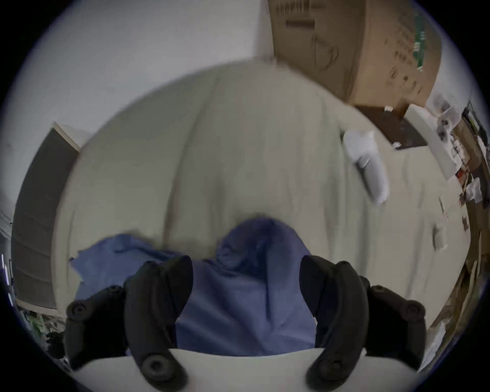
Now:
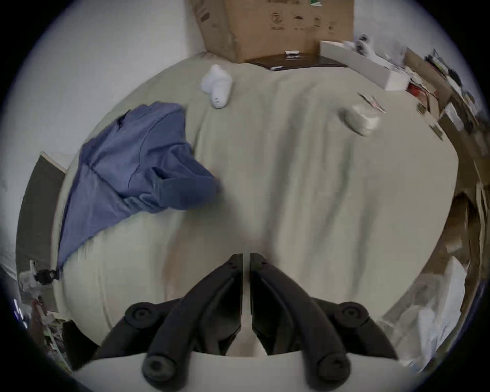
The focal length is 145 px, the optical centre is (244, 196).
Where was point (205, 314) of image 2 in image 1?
on the gripper
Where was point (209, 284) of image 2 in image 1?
on the gripper
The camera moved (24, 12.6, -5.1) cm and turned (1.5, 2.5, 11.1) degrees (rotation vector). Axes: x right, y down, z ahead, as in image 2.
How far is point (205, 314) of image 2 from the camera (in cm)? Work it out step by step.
In image 1: it moves with the camera, so can't triangulate
Depth ≈ 4.7 cm
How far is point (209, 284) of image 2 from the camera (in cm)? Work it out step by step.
In image 1: it moves with the camera, so can't triangulate
Depth ≈ 6.9 cm
